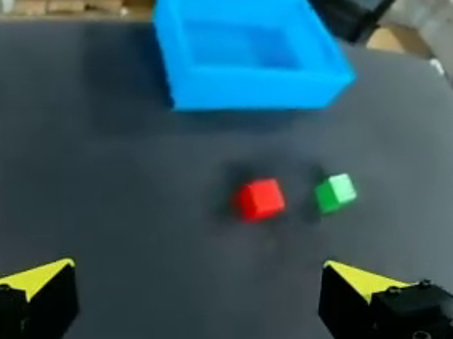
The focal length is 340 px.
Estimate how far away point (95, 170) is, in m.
0.298
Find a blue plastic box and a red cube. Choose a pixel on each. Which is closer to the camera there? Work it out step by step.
Blue plastic box: pixel (248, 85), depth ~ 35.5 cm
Red cube: pixel (258, 199), depth ~ 30.5 cm
Comparison: 30.5 < 35.5
Closer: red cube
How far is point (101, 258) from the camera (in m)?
0.259
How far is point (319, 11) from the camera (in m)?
1.201
